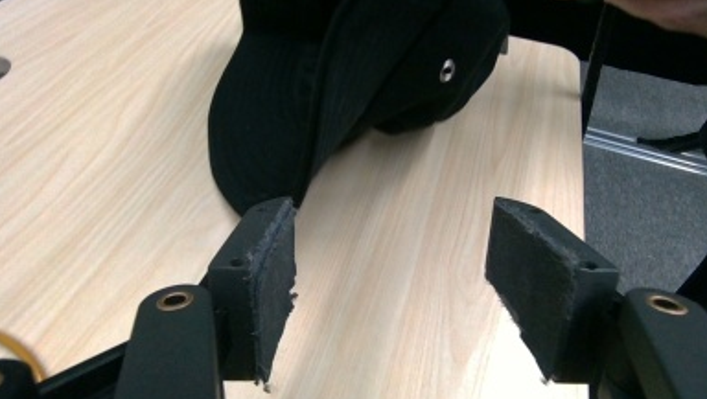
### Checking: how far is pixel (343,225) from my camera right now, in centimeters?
Looks like 27.1cm.

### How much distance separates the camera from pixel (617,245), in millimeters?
The depth is 1100mm.

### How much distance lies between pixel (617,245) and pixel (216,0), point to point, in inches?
~45.6in

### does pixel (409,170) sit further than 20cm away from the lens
Yes.

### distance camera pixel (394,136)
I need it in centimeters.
About 32.7cm.

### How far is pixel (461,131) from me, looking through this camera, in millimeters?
334mm.

